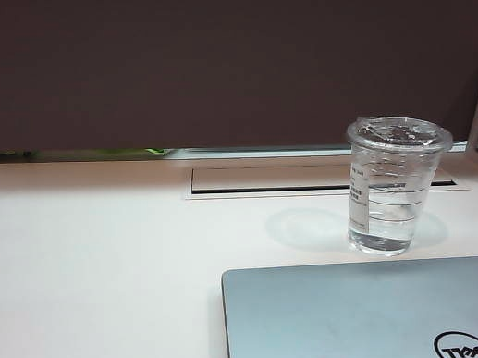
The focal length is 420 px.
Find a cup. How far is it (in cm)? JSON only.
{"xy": [396, 150], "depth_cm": 36.7}
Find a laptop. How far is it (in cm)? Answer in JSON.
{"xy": [438, 328], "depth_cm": 30.7}
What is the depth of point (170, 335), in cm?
32.8
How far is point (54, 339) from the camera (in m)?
0.323
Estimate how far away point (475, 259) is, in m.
0.388
